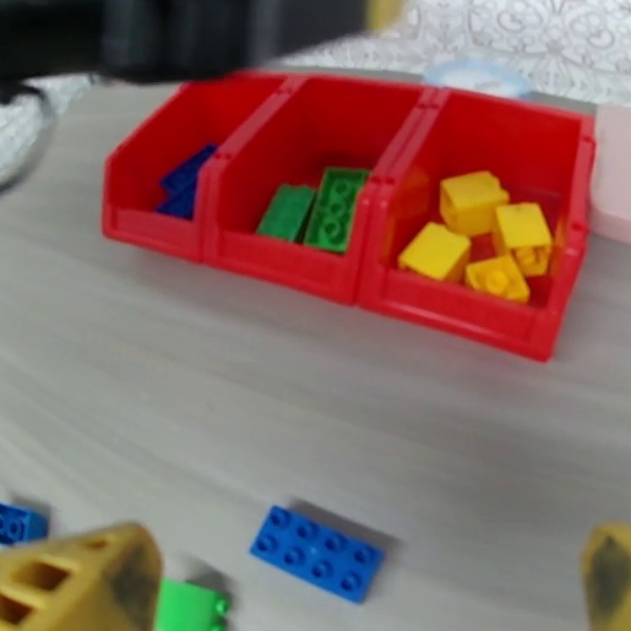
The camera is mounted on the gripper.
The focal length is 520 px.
> Drawing a vertical divider line midway between the green brick at (x=283, y=221) and the blue brick at (x=11, y=523), which side of it is the green brick at (x=283, y=221) on, right or left?
right
> So that the arms' paths don't cross, which object should the left-hand arm in the image handle, the blue brick at (x=11, y=523) or the blue lego at (x=342, y=565)?
the blue brick
> If someone viewed this photo upside down, would the blue brick at (x=11, y=523) look higher than the green brick at (x=283, y=221) to them?
yes
> A scanner reads this picture one horizontal line at a time, beginning with the bottom line. Which of the blue brick at (x=11, y=523) or the green brick at (x=283, y=221) does it reach first?
the blue brick
> Stretching a string straight from the camera to each, which of the green brick at (x=283, y=221) or the blue lego at (x=342, y=565) needs more string?
the green brick
